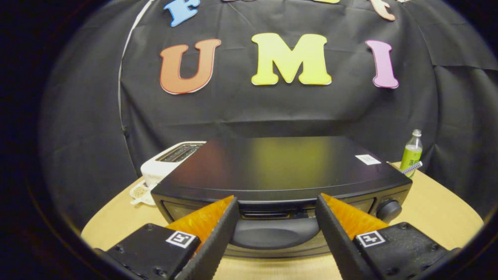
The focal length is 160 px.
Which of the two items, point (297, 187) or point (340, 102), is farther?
point (340, 102)

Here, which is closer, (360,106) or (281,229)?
(281,229)

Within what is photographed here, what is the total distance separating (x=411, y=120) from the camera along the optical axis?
1.487 ft

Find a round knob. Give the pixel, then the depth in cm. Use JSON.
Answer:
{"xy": [388, 210], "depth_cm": 11.1}

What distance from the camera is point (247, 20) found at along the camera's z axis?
0.54m

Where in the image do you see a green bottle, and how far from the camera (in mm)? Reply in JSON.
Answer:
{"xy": [412, 151], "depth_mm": 251}

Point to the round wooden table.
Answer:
(434, 209)

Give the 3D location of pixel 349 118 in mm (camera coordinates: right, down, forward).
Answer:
(395, -97, 538)

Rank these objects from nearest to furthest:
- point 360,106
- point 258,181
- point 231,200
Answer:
point 231,200, point 258,181, point 360,106

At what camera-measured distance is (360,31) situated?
426 mm

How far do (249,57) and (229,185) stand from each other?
60.2 centimetres

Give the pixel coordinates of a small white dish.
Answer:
(139, 193)

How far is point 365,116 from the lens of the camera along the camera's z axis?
524 millimetres

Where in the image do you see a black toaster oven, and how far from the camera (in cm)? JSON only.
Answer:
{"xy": [279, 167], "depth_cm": 19.5}

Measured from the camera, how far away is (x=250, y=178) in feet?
0.57

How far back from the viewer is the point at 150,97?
64.4 cm

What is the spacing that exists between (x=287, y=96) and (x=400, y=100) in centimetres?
53.7

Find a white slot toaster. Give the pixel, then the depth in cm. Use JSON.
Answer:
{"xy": [170, 159], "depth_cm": 31.9}

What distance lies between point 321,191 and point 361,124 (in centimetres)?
57.0

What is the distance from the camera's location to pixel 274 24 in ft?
1.73

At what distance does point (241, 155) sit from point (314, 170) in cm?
11.1

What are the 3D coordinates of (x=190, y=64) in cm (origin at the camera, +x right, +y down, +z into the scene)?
(-27.9, -37.9, 60.8)

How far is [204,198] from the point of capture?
142 mm
